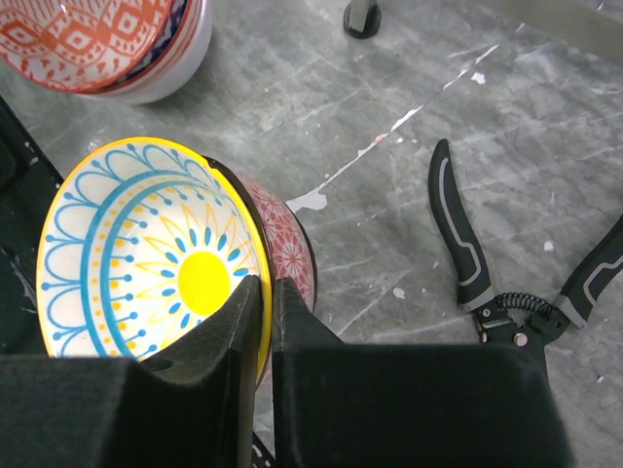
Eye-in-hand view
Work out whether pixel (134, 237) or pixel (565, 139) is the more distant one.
Pixel (565, 139)
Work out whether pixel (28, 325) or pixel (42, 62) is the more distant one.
Pixel (28, 325)
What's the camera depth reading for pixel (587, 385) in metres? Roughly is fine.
0.27 m
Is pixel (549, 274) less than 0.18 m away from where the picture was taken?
No
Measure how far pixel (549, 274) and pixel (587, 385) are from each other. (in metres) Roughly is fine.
0.07 m
